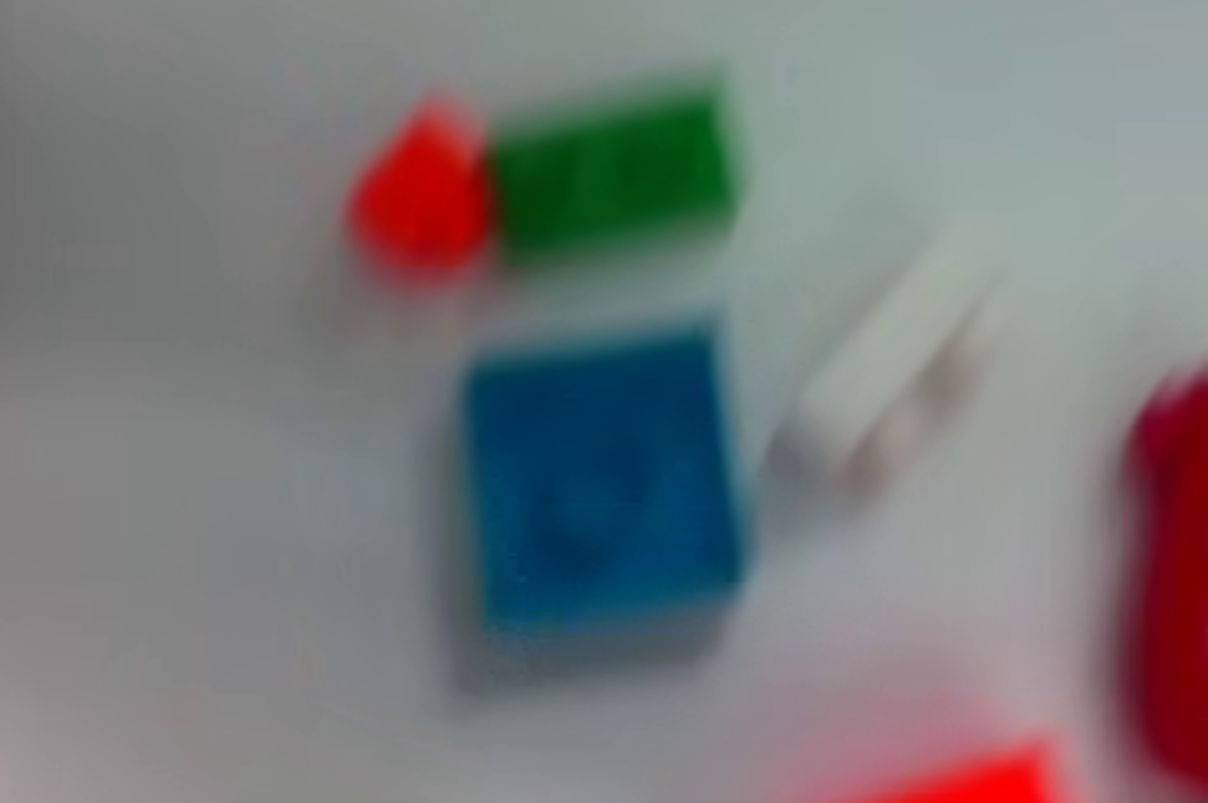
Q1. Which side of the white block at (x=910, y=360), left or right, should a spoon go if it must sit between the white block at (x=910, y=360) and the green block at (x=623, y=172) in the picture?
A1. Left

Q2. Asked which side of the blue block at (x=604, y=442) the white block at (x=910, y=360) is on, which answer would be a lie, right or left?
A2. Left

